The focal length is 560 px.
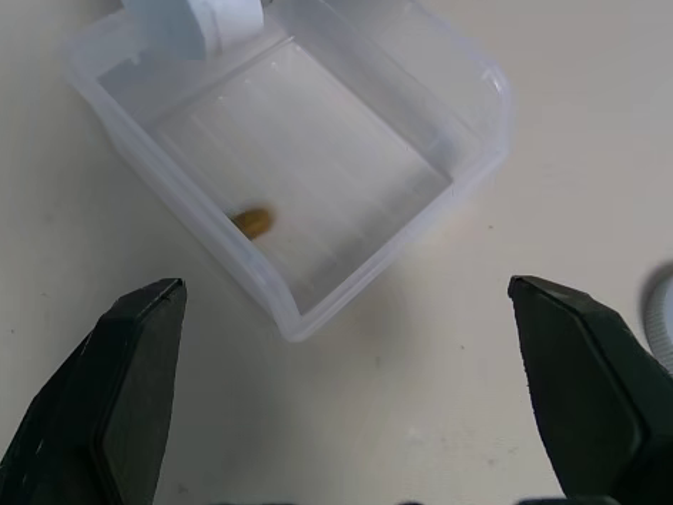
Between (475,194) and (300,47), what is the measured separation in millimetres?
89

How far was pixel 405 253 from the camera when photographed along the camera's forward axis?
192 mm

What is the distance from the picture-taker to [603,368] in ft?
0.290

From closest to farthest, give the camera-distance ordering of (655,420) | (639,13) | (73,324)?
(655,420)
(73,324)
(639,13)

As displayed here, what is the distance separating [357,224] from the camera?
0.192 meters

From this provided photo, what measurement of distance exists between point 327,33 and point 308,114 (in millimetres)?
37

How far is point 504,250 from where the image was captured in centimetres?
19.8

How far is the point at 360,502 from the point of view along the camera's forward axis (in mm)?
156

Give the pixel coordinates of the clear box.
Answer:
(456, 67)

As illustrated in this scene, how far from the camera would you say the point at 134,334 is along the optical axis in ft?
0.313

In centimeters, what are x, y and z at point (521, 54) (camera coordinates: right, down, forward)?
(7.7, -8.3, 24.0)

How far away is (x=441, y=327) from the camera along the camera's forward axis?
0.183 m

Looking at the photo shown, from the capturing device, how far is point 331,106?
0.211 m

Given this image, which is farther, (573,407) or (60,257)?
(60,257)

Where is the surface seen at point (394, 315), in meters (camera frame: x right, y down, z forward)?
(0.018, 0.021, 0.182)

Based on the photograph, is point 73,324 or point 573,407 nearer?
point 573,407

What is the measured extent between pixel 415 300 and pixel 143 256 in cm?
9.0

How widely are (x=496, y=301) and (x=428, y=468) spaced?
6.0 cm
